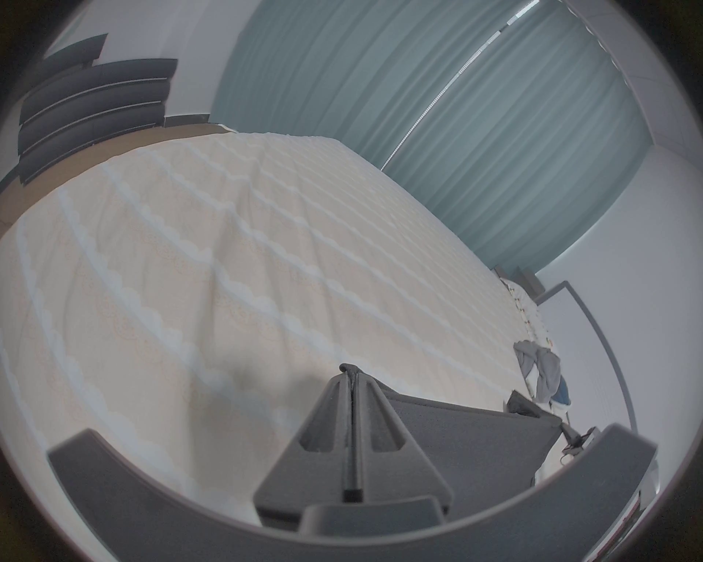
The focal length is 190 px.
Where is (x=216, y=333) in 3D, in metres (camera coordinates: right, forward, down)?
(-0.108, 0.132, 0.043)

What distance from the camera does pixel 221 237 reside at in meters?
0.185

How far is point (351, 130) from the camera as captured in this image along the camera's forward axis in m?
1.108

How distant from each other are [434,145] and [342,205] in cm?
113.9

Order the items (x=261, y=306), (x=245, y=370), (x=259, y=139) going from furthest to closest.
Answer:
(x=259, y=139) > (x=261, y=306) > (x=245, y=370)

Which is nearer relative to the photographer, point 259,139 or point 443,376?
point 443,376

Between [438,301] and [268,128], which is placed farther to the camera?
[268,128]

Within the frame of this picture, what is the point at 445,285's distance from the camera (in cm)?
45.7

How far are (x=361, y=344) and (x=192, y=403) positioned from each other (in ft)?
0.555

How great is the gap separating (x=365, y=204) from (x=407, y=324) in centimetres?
34.0

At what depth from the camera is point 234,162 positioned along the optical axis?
0.284m

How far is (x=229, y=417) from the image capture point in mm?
102

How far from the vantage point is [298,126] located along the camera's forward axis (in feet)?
3.812

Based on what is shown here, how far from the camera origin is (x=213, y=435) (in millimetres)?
89

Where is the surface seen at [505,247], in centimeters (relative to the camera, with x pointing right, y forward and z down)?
(132.2, 132.9, -29.1)

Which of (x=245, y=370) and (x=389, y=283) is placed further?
(x=389, y=283)

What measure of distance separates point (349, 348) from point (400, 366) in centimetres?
7.6

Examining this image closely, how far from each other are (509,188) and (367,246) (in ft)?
4.800

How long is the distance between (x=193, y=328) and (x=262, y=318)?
6.1cm

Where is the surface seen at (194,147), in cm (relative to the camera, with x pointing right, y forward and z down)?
(-29.1, 24.6, -25.0)

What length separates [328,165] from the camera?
1.758 ft

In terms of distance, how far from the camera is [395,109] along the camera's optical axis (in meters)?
0.964

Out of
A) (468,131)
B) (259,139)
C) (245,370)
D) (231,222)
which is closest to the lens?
(245,370)
